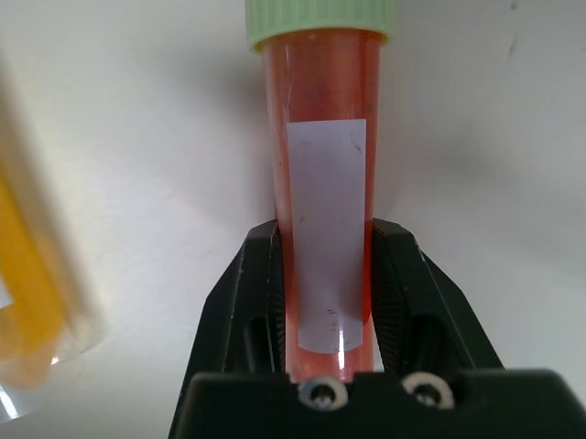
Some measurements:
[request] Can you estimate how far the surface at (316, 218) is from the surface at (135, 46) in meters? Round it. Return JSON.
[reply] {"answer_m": 0.07}
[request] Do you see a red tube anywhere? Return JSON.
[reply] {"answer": true}
